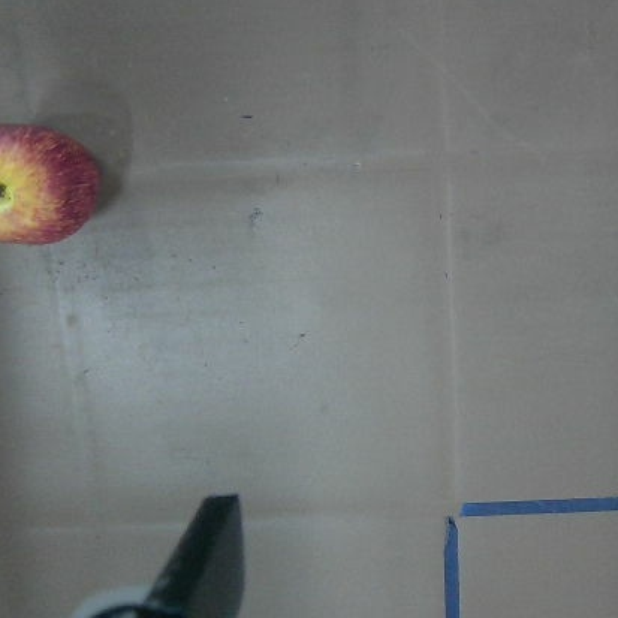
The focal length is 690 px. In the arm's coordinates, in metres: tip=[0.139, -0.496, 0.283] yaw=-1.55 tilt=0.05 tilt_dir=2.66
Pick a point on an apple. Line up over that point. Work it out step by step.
Apple: at (27, 190)
Where the gripper would land: (430, 289)
Error right in the picture ~ -0.216 m
Error up in the picture ~ 0.068 m
Picture right, in the arm's axes = (cos(yaw), sin(yaw)) = (cos(-1.55), sin(-1.55)) = (0.021, -1.000)
Picture up, in the arm's axes = (-sin(yaw), cos(yaw)) = (1.000, 0.021)
Move = error right * picture right + error up * picture up = -0.216 * (0.021, -1.000) + 0.068 * (1.000, 0.021) = (0.063, 0.217) m
Target = tip + move = (0.139, -0.496) + (0.063, 0.217) = (0.202, -0.279) m
Length of the move = sqrt(0.063**2 + 0.217**2) = 0.226 m
Lined up before the move (within 0.02 m)? 0.226 >= 0.02, so no
